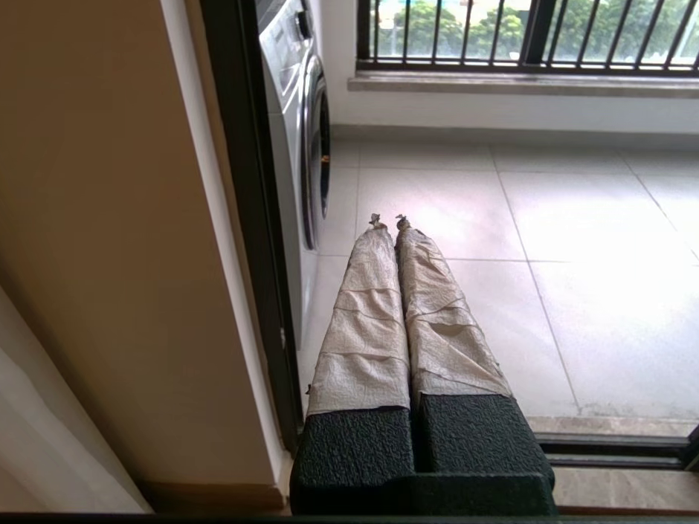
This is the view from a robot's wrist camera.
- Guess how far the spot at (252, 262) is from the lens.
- about 75.2 centimeters
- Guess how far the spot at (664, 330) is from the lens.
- about 144.8 centimeters
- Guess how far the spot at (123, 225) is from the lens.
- about 60.4 centimeters
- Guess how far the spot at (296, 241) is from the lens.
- about 110.1 centimeters
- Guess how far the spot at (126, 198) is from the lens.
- about 57.6 centimeters
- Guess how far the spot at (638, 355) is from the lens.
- about 138.1 centimeters
